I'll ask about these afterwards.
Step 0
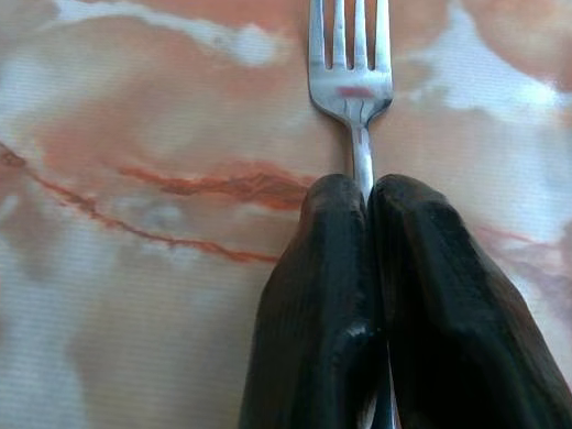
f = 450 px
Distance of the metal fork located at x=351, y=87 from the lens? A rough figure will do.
The estimated depth of the metal fork located at x=351, y=87 from the camera is 5 in.

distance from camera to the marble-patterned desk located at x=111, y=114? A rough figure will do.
The z-distance from the camera to the marble-patterned desk located at x=111, y=114 is 5 in.

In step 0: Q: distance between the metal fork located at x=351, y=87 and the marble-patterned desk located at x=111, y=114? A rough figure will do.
The distance separating the metal fork located at x=351, y=87 and the marble-patterned desk located at x=111, y=114 is roughly 3 in.

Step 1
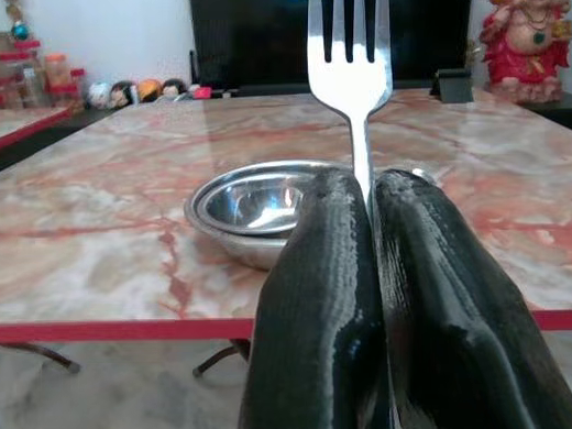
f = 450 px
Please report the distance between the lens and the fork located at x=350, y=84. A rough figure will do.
The z-distance from the camera to the fork located at x=350, y=84 is 4 in.

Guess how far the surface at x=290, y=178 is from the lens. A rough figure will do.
Looking through the camera, the surface at x=290, y=178 is about 16 in away.

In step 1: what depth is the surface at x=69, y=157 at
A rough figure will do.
From where the picture was taken, the surface at x=69, y=157 is about 28 in away.

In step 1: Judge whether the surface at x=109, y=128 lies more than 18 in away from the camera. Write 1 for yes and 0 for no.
1

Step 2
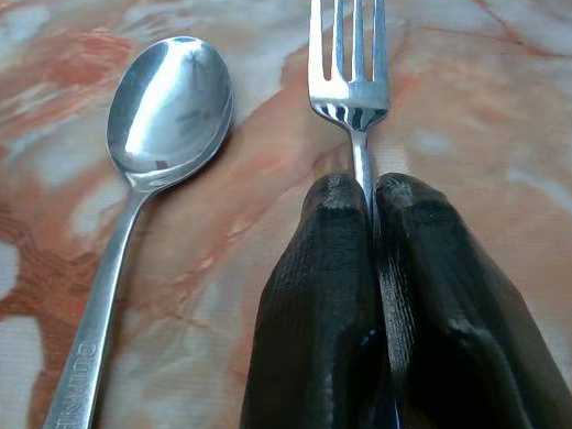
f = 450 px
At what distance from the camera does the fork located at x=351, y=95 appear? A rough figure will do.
The camera is separated from the fork located at x=351, y=95 by 6 in.

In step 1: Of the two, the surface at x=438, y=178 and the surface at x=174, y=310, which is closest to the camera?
The nearer to the camera, of the surface at x=438, y=178 and the surface at x=174, y=310, is the surface at x=174, y=310.

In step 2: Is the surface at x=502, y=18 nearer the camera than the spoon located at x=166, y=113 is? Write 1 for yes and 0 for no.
0

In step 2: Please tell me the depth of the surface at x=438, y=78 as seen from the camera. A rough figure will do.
As far as I can tell, the surface at x=438, y=78 is 6 in from the camera.

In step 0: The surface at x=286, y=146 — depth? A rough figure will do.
The depth of the surface at x=286, y=146 is 4 in.

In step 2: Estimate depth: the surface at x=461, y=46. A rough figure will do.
From where the picture was taken, the surface at x=461, y=46 is about 7 in away.

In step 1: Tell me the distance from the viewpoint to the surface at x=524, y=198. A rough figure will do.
The distance between the lens and the surface at x=524, y=198 is 18 in.

